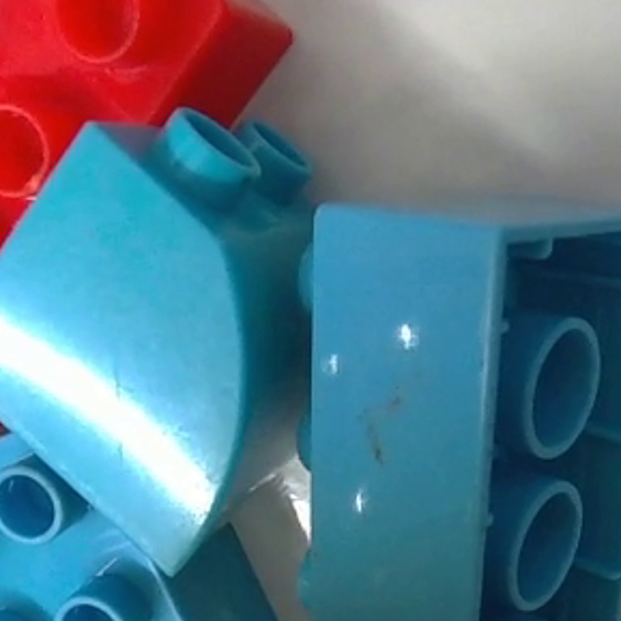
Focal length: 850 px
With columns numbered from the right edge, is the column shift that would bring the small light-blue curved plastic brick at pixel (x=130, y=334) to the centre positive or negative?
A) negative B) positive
A
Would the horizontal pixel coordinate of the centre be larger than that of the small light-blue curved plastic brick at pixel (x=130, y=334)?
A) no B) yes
B
